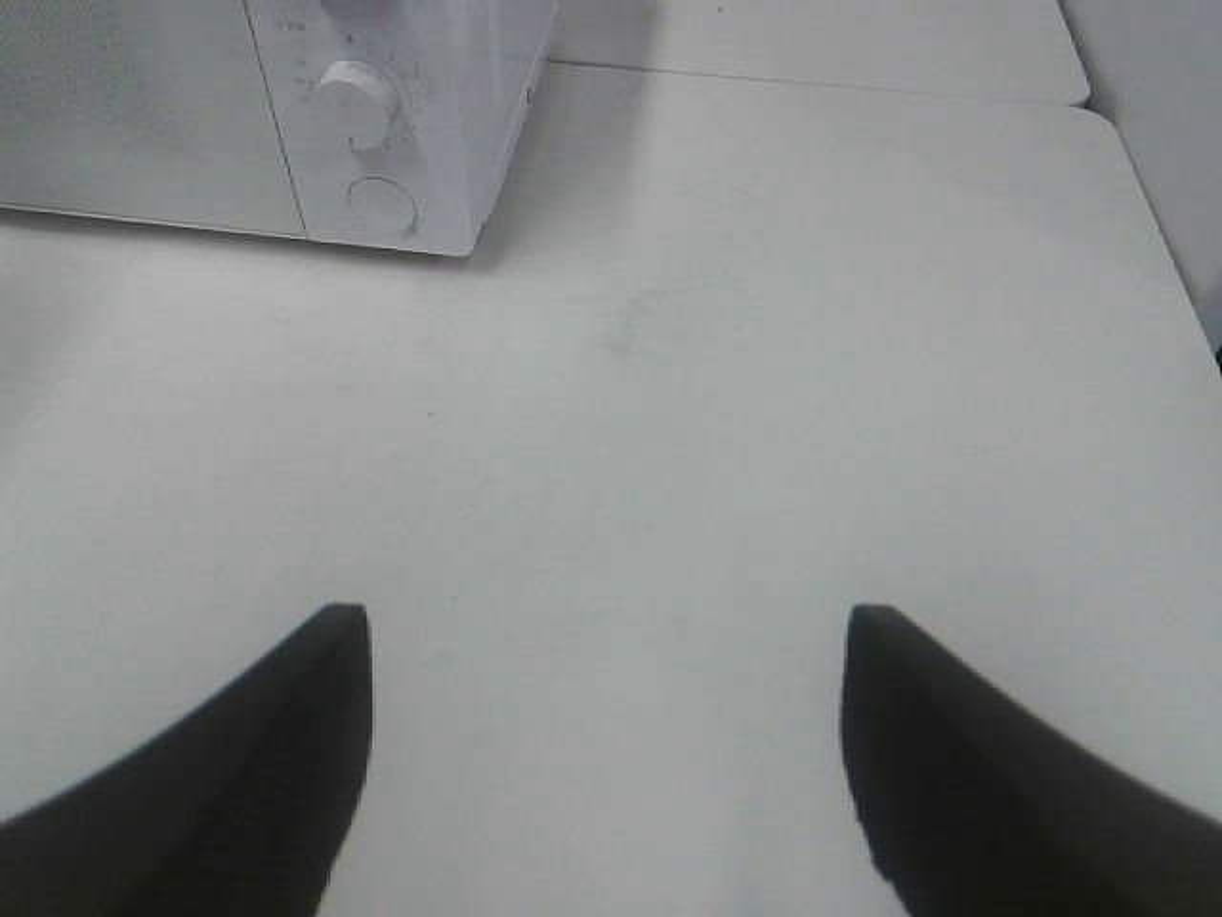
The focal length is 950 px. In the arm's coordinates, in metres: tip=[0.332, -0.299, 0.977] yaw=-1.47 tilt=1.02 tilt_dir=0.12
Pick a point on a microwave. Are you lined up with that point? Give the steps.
Microwave: at (350, 123)
Spot straight below the gripper: below the image
Offset right in the image: about -0.121 m
Offset up in the image: about 0.338 m
Image right, in the arm's axes = (cos(yaw), sin(yaw)) = (cos(-1.47), sin(-1.47)) = (0.101, -0.995)
Image up, in the arm's axes = (-sin(yaw), cos(yaw)) = (0.995, 0.101)
Move = offset right * image right + offset up * image up = -0.121 * (0.101, -0.995) + 0.338 * (0.995, 0.101) = (0.324, 0.155) m
New position = tip + move = (0.332, -0.299) + (0.324, 0.155) = (0.656, -0.144) m
Length of the move = sqrt(0.324^2 + 0.155^2) = 0.359 m
Lined up (within 0.02 m)? 0.359 >= 0.02, so no
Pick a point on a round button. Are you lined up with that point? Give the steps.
Round button: at (384, 209)
Spot straight below the gripper: below the image
Offset right in the image: about -0.118 m
Offset up in the image: about 0.351 m
Image right, in the arm's axes = (cos(yaw), sin(yaw)) = (cos(-1.47), sin(-1.47)) = (0.101, -0.995)
Image up, in the arm's axes = (-sin(yaw), cos(yaw)) = (0.995, 0.101)
Move = offset right * image right + offset up * image up = -0.118 * (0.101, -0.995) + 0.351 * (0.995, 0.101) = (0.337, 0.153) m
New position = tip + move = (0.332, -0.299) + (0.337, 0.153) = (0.669, -0.146) m
Length of the move = sqrt(0.337^2 + 0.153^2) = 0.370 m
Lined up (within 0.02 m)? 0.370 >= 0.02, so no
